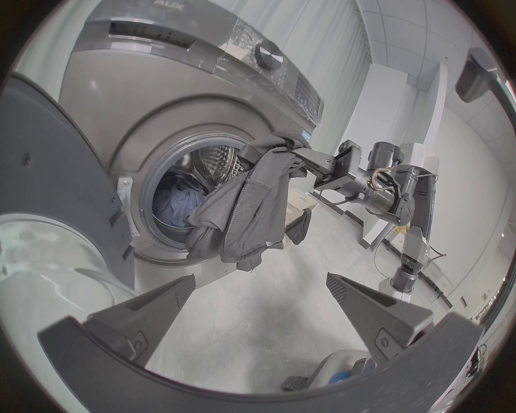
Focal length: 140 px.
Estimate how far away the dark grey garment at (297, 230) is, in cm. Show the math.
Physical size ~ 18.8 cm
Opposite edges: (290, 239), (310, 216)
Apparent size = sqrt((310 - 290)**2 + (239 - 216)**2) = 30 px
Distance from the camera = focal length * physical size / apparent size = 140 * 18.8 / 30 = 87.7 cm
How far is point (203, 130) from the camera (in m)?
0.216
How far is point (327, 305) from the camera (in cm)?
67.4
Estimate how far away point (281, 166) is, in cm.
18.8
